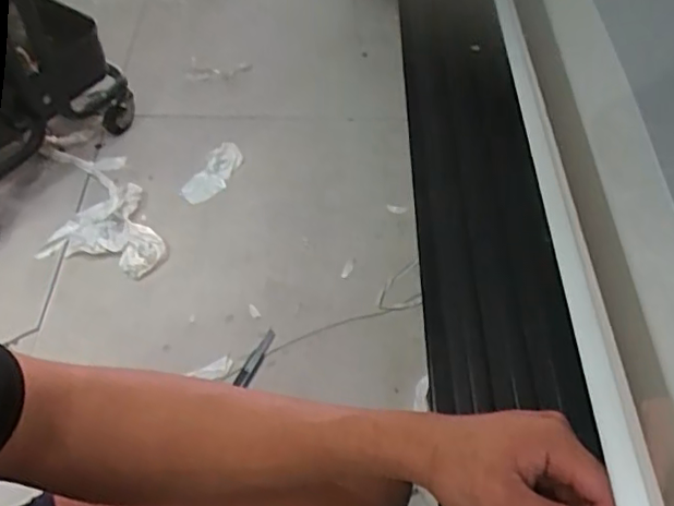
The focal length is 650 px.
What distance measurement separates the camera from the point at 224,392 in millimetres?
433

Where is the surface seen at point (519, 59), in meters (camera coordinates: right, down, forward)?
(0.151, -0.160, 0.537)

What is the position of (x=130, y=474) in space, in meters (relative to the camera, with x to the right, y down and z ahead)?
(-0.131, 0.141, 0.410)

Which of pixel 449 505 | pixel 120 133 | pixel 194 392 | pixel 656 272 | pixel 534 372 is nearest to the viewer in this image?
pixel 656 272

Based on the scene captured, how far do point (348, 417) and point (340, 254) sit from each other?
649 millimetres

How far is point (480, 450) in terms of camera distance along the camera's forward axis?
15.09 inches

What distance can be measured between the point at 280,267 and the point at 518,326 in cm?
60.7

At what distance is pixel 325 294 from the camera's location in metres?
1.035

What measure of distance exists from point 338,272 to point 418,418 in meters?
0.631

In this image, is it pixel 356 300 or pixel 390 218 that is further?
pixel 390 218

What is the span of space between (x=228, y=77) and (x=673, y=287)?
123.2cm

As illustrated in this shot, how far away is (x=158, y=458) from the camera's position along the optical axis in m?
0.410

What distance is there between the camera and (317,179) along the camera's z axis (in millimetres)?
1235

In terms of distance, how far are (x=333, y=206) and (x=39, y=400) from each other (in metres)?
0.796

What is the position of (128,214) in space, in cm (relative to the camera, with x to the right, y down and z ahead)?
(-35.7, -6.6, 110.9)

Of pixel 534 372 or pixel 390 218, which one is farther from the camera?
pixel 390 218

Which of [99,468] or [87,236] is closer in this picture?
[99,468]

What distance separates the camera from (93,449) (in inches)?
16.01

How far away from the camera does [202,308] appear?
100.7 centimetres

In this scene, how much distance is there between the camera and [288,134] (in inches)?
51.46

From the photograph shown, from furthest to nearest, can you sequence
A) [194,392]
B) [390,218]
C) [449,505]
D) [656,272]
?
[390,218]
[194,392]
[449,505]
[656,272]

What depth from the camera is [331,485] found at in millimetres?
489

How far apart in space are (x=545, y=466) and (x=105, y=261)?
0.848 metres
